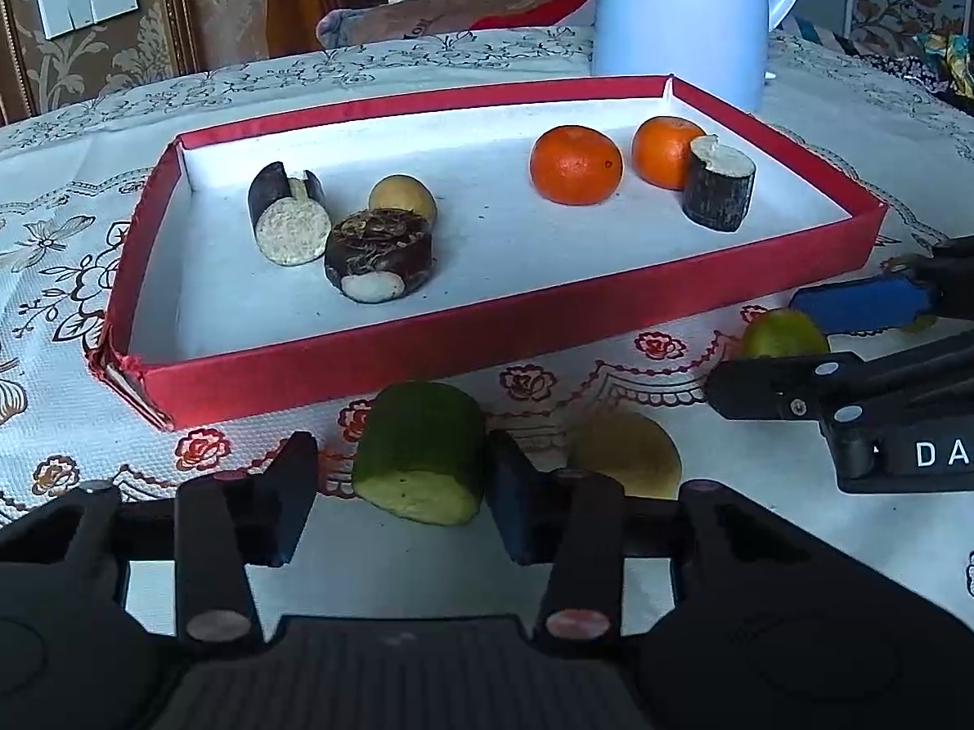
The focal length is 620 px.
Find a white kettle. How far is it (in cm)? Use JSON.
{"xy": [689, 4], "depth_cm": 36.9}
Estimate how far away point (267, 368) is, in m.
0.169
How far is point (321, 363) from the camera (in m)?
0.174
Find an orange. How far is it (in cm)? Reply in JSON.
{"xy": [576, 167], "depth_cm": 26.7}
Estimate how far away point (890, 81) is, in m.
0.528
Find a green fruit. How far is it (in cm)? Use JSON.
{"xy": [416, 465], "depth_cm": 13.6}
